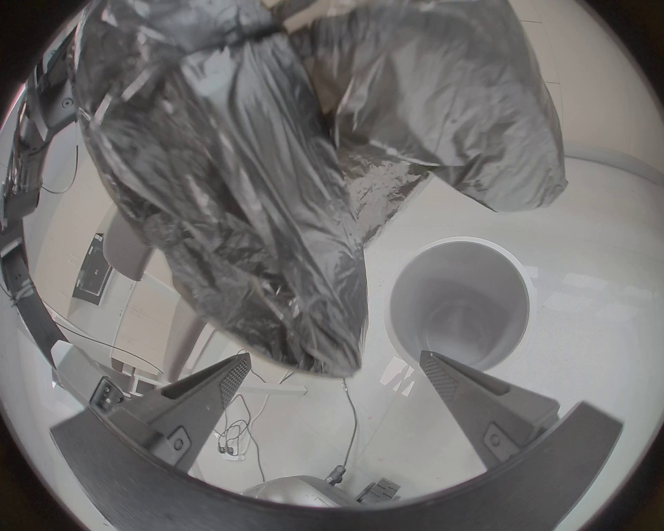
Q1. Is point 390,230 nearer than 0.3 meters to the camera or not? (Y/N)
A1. N.

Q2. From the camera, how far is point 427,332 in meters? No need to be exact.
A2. 0.39

